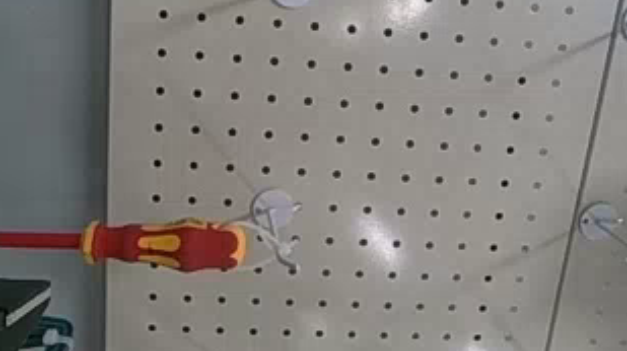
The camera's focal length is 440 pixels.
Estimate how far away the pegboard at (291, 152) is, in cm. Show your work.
True size ≈ 39.3 cm
Edges: (109, 138), (578, 176)
Apparent size = √((578 − 109)² + (176 − 138)²) = 471 px
Distance from the camera = focal length × true size / apparent size = 440 × 39.3 / 471 = 36.7 cm
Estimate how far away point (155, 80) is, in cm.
34.1
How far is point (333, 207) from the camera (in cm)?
36.6
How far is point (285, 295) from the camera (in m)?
0.38
